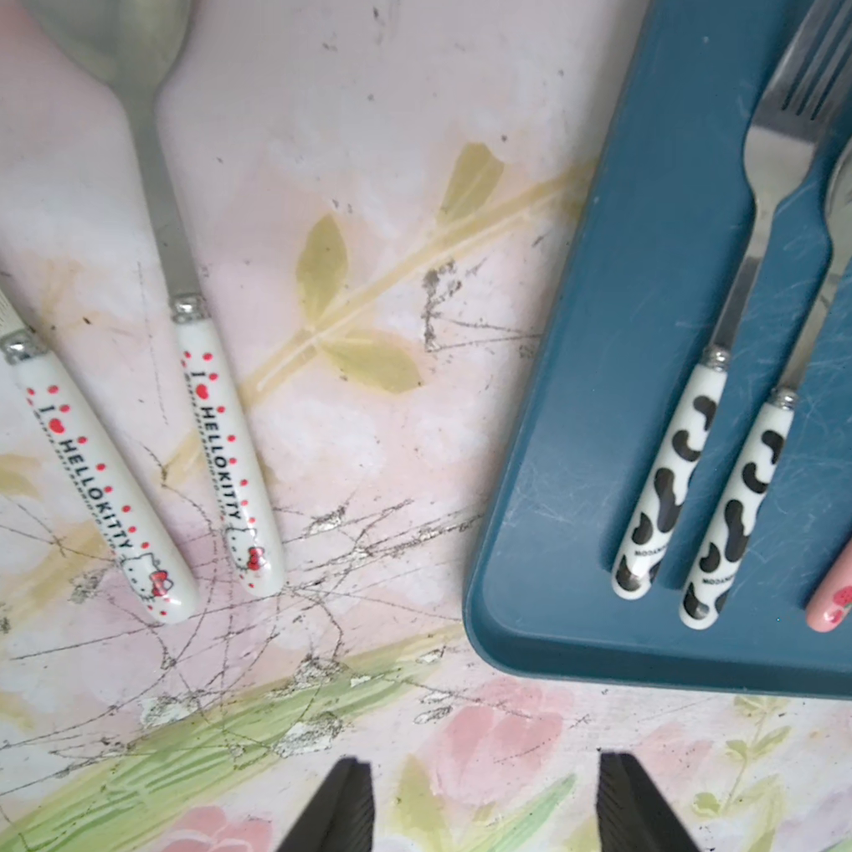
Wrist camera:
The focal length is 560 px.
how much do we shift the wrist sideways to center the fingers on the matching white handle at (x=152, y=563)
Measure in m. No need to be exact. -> Should be 0.10 m left.
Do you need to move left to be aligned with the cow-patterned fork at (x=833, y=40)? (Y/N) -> N.
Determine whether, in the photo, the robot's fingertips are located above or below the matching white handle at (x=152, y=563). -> The robot's fingertips appear below the matching white handle at (x=152, y=563) in the photo.
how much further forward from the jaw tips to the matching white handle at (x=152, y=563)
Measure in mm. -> Roughly 72 mm.
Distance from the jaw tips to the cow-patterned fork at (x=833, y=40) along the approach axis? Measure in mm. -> 112 mm more.
